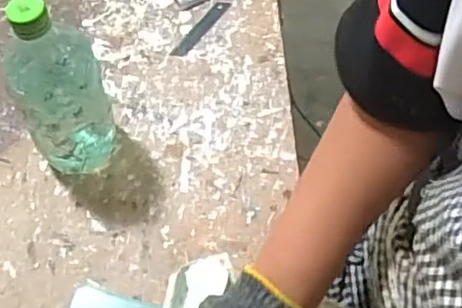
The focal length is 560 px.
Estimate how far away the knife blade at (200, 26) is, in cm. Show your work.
Opposite edges: (227, 1), (175, 56)
True size ≈ 9.0 cm
Size in pixels = √((227 − 175)² + (56 − 1)²) = 76 px
Depth = focal length × true size ÷ size in pixels = 560 × 9.0 ÷ 76 = 66.3 cm
